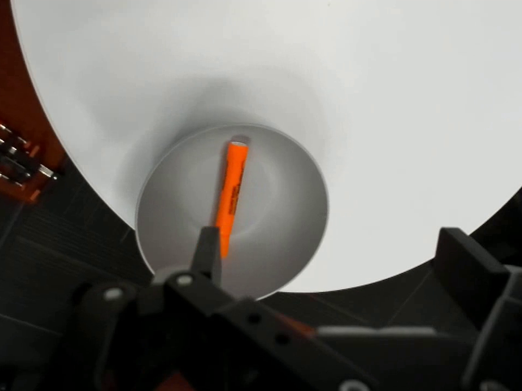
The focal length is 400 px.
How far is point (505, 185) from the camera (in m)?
0.490
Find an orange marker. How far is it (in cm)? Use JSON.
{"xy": [238, 148], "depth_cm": 35.0}
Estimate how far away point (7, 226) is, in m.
1.138
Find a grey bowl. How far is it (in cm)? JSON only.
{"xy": [279, 227], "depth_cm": 40.5}
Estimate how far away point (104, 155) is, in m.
0.357
